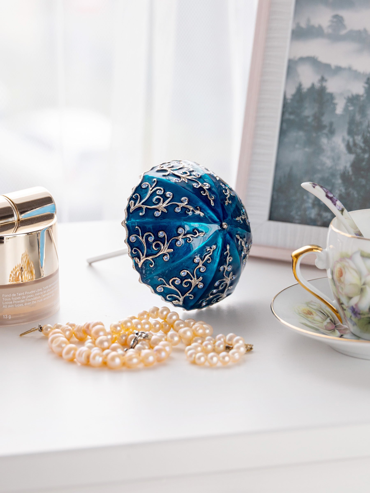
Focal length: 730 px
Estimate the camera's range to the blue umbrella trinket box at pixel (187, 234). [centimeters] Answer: 47.3 centimeters.
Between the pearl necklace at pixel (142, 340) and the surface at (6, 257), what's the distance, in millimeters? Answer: 102 millimeters.
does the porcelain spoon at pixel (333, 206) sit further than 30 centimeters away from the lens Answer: Yes.
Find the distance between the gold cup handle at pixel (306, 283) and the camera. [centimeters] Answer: 47.2 centimeters.
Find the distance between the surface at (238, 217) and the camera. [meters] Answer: 0.496 meters.
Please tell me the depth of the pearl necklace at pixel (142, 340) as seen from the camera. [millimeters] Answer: 461 millimeters.
